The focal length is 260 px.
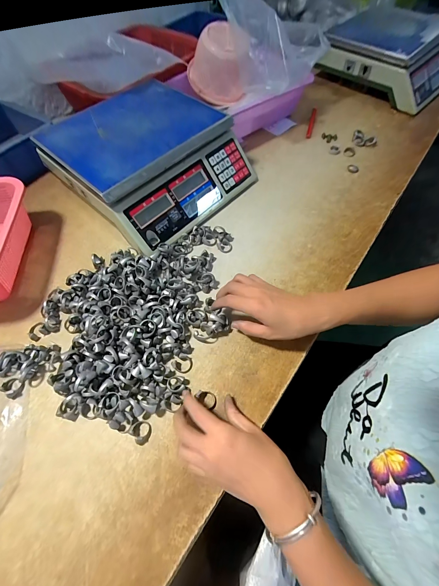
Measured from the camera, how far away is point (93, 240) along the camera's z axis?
1.546ft

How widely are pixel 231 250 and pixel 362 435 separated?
313mm

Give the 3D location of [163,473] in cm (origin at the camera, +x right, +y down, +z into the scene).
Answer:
(-6.3, 20.3, 29.8)

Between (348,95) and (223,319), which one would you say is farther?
(348,95)

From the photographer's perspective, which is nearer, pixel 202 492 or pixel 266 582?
pixel 202 492

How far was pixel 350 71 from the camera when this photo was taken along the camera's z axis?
2.284 ft

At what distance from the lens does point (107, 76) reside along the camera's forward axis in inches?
21.74

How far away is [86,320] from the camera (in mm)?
377

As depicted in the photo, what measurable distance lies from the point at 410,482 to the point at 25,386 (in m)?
0.419

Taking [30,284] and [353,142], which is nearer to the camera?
[30,284]

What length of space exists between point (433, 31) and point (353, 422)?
3.100 ft

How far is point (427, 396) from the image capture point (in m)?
0.199

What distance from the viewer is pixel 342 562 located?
9.21 inches

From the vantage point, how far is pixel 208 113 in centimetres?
48.7

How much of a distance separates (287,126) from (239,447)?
72.9 centimetres

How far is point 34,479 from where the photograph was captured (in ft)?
0.976

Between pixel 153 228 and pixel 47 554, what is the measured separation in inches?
16.24

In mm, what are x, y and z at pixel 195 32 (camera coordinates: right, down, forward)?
(-88, -955, 970)

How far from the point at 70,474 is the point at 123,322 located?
182 mm

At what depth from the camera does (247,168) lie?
526mm

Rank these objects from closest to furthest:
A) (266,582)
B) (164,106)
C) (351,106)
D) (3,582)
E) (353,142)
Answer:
(3,582), (266,582), (164,106), (353,142), (351,106)

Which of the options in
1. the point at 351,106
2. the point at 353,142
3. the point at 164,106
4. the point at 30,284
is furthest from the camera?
the point at 351,106

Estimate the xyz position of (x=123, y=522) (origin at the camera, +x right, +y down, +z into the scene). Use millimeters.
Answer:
(-101, 241, 278)
